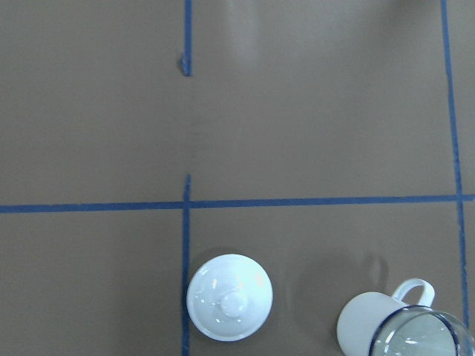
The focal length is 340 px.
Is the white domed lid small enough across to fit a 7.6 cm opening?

No

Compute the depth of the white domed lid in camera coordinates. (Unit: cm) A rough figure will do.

41

